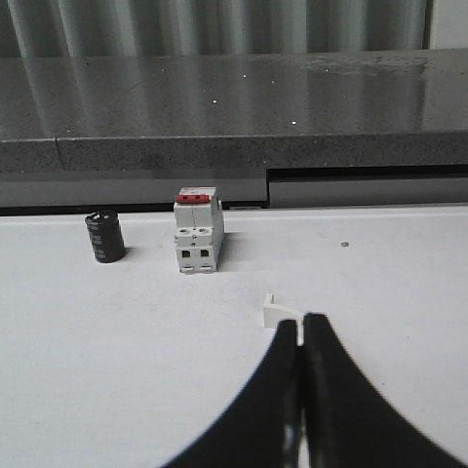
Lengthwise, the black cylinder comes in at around 5.2 centimeters.
